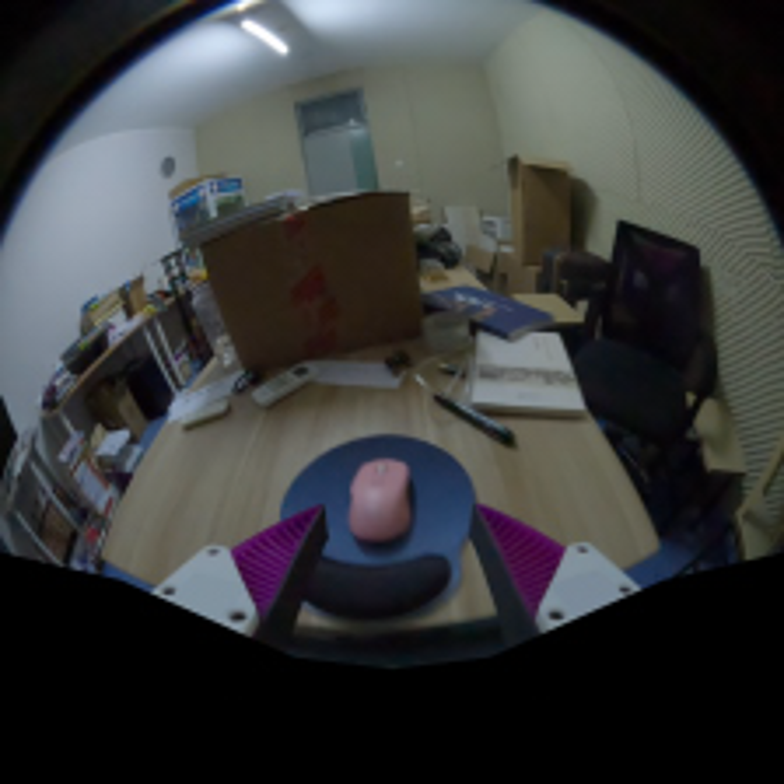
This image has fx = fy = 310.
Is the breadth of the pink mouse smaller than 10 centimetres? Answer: yes
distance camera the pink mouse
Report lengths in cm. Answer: 28.7
